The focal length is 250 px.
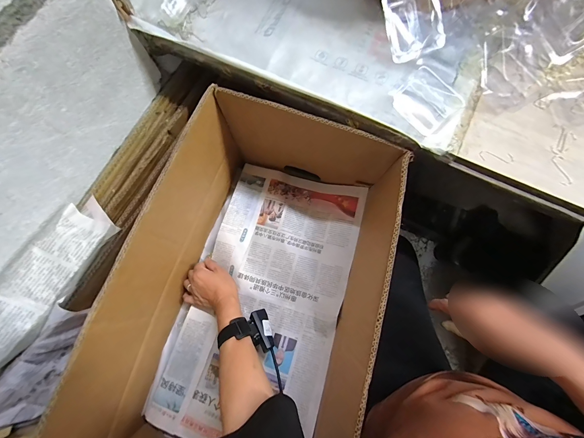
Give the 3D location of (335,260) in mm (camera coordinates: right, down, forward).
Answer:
(89, 86, 529)

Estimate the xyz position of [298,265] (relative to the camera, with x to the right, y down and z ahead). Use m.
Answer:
(0.013, 0.099, 0.546)

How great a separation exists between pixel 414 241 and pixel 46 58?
3.700 ft

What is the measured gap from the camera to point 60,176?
38.2cm

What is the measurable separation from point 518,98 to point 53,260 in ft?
2.301

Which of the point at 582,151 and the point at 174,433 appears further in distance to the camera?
the point at 174,433

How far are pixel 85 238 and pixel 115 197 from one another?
0.084 meters

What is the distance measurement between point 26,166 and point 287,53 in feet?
1.274

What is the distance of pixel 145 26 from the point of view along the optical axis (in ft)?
1.223

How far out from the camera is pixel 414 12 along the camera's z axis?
36.8cm

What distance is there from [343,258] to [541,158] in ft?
1.097

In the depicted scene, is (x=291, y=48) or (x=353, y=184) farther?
(x=353, y=184)

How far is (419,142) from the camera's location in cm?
34.6

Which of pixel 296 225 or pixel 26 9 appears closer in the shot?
pixel 26 9

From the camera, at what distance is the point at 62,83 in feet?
1.086

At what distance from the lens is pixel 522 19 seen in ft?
1.191

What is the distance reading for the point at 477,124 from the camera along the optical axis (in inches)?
13.96

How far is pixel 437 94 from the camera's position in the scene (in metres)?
0.360

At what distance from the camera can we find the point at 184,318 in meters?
0.516

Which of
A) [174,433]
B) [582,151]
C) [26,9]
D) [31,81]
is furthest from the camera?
[174,433]

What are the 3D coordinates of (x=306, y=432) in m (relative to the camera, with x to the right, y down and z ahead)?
(0.023, 0.354, 0.422)

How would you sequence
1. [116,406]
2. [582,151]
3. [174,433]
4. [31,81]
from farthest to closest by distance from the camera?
[174,433], [116,406], [582,151], [31,81]

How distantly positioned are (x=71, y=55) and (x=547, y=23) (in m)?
0.657
